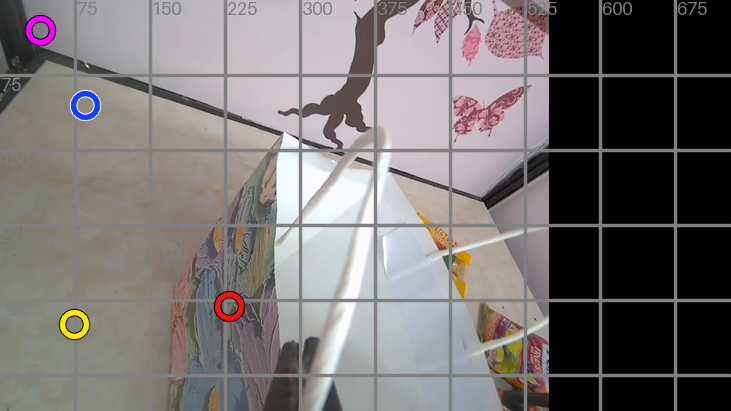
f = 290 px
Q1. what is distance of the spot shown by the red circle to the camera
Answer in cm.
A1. 16.8 centimeters

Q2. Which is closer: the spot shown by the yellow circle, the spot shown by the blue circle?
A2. the spot shown by the yellow circle

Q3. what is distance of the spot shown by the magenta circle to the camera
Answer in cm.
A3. 50.7 centimeters

